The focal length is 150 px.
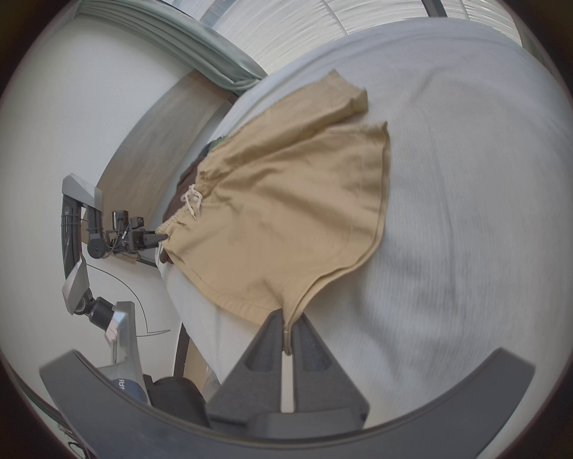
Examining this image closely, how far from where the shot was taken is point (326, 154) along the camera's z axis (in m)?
0.17

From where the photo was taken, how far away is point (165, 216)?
505 mm

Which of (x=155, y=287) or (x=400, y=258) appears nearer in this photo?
(x=400, y=258)

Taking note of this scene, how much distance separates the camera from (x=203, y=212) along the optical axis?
321mm

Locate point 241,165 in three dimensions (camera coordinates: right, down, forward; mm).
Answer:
(-86, -122, 277)

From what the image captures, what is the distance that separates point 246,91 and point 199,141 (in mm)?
559

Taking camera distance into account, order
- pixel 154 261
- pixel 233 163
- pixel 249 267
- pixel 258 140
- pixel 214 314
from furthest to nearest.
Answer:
pixel 154 261, pixel 233 163, pixel 258 140, pixel 214 314, pixel 249 267

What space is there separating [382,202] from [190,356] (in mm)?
1532

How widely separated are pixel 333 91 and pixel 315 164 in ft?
0.58

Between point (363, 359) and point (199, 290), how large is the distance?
0.905ft

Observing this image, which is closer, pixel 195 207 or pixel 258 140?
pixel 258 140

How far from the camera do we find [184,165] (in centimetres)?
85.7

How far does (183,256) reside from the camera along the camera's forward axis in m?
0.28

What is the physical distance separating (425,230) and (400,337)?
0.249 ft

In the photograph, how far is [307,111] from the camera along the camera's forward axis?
0.23 metres

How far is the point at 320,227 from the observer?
143 mm

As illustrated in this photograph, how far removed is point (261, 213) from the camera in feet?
0.64

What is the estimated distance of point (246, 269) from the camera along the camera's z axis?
0.17 meters

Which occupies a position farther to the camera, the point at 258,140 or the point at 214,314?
the point at 258,140

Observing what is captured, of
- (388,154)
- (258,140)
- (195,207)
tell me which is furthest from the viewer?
(195,207)

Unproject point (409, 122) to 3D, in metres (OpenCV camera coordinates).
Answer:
(0.131, -0.115, 0.116)

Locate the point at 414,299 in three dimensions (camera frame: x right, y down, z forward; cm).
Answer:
(8.5, 4.6, 7.8)

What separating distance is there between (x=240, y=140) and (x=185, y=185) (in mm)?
316
